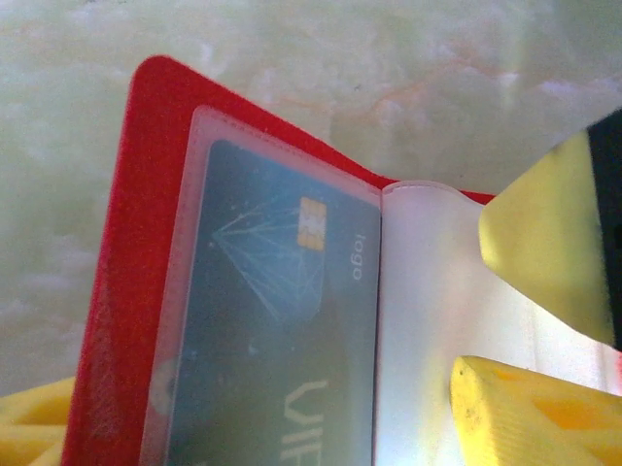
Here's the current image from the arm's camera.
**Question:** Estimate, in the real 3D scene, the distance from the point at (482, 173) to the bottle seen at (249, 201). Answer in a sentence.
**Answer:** The camera can't see the bottle from here.

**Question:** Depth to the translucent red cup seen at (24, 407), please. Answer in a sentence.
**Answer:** I can't answer that: there isn't a translucent red cup in the photo.

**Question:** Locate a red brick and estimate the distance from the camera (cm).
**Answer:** This image doesn't seem to have a red brick in it.

